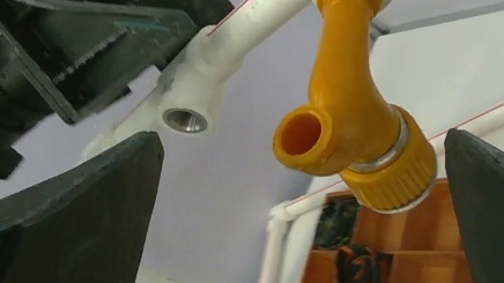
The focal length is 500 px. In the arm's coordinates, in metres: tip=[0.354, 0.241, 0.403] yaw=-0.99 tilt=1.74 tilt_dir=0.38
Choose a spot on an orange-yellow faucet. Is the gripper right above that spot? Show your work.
Orange-yellow faucet: pixel (347, 134)
Spot straight below the gripper: (325, 155)
Error right in the picture ≈ 0.004 m
Error up in the picture ≈ 0.011 m
Picture right, in the arm's axes = (cos(yaw), sin(yaw)) = (cos(-0.99), sin(-0.99)) = (0.549, -0.836)
Picture up, in the arm's axes = (-sin(yaw), cos(yaw)) = (0.836, 0.549)
Move = error right × picture right + error up × picture up = 0.004 × (0.549, -0.836) + 0.011 × (0.836, 0.549) = (0.011, 0.003) m
New position = tip + move = (0.354, 0.241) + (0.011, 0.003) = (0.365, 0.244) m
Length of the move = √(0.011² + 0.003²) = 0.011 m
Lined up (within 0.02 m)? 0.011 < 0.02, so yes
